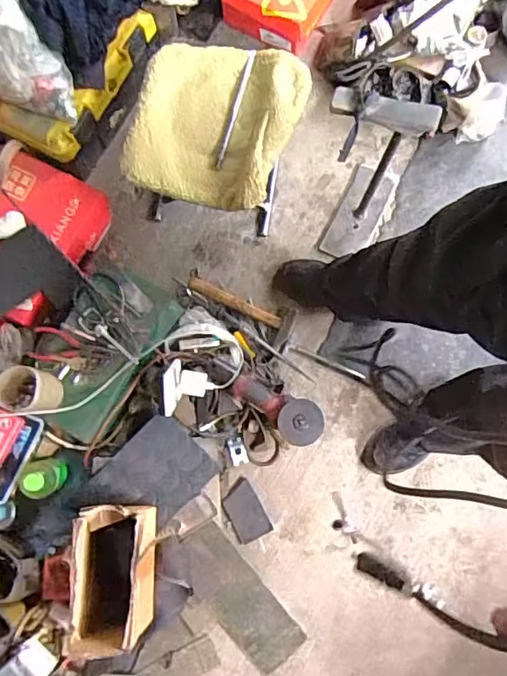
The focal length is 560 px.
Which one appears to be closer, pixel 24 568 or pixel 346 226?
pixel 24 568

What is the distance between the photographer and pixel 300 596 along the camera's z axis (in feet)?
3.487

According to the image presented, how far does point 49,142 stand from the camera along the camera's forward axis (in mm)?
1104

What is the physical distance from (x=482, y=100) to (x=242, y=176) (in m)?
0.588

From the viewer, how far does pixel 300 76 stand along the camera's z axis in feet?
3.560

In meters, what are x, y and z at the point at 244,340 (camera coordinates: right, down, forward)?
(-0.016, 0.004, 1.181)

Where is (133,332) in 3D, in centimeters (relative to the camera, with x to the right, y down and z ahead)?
(-22.1, -1.0, 104.6)

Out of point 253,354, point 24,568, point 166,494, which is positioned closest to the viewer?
point 24,568

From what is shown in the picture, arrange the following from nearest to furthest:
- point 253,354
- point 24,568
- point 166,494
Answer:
point 24,568, point 166,494, point 253,354

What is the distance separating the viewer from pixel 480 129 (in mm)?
1243

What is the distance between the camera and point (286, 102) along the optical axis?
1.085m

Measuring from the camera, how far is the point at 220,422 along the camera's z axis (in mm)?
1138

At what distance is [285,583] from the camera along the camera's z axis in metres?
1.073

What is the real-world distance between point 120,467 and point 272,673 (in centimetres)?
47.6

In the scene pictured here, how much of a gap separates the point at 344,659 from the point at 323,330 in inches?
25.25

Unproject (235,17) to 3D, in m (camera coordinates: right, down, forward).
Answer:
(-0.038, -0.734, 1.276)

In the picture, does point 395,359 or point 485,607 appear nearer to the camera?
point 485,607

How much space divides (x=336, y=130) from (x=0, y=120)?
0.714 metres

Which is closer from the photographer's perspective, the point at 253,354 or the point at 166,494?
the point at 166,494

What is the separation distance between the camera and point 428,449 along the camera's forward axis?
1.091 metres

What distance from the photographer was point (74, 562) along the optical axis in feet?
2.941

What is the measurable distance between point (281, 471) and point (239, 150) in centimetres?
64.1

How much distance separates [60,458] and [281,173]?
78.5 cm
